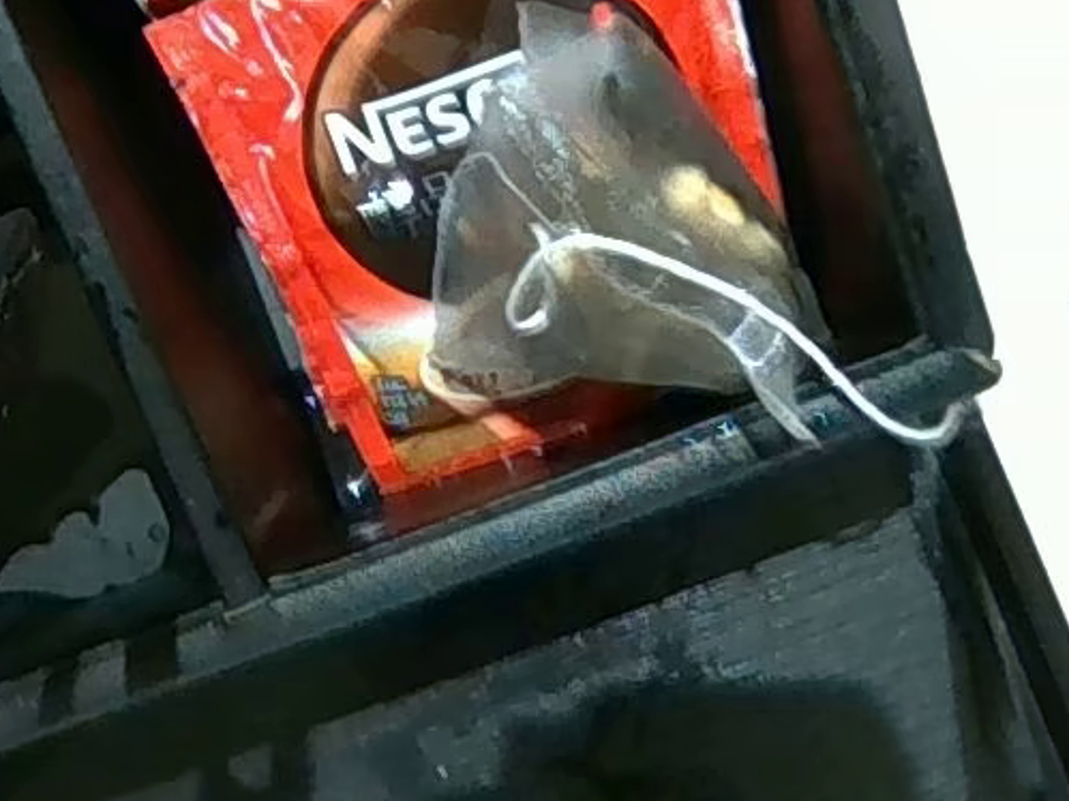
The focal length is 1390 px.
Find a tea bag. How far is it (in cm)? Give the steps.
Position in the image: (613, 234)
Edges: (444, 198), (783, 228)
Span in the image = sqrt((783 - 444)**2 + (228 - 198)**2) = 340 px
Real span ~ 3.9 cm
Depth = focal length * real span / span in the image = 1390 * 3.9 / 340 = 15.9 cm
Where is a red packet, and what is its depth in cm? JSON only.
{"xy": [386, 103], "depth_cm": 16.1}
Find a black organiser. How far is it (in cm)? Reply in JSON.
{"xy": [453, 557], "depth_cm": 14.6}
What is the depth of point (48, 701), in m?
0.150
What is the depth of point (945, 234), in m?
0.142
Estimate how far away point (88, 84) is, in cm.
14.6
